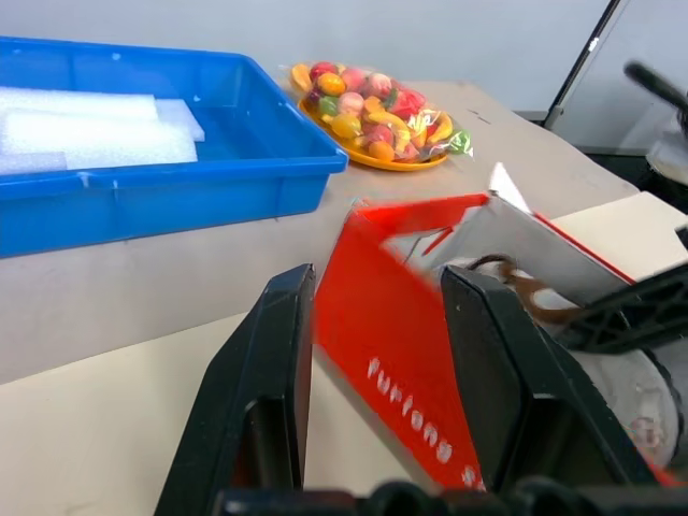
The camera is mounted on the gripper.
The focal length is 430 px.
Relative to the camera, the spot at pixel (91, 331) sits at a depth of 24.3 cm.
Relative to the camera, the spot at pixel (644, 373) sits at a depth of 20.6 cm.
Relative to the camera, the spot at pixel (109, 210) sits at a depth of 27.7 cm.
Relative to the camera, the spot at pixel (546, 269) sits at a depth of 28.0 cm.
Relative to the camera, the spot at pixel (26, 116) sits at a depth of 33.2 cm.
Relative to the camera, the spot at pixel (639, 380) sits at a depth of 20.6 cm.
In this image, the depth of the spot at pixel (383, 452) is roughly 22.4 cm.
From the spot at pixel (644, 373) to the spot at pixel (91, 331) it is 29.6 cm.
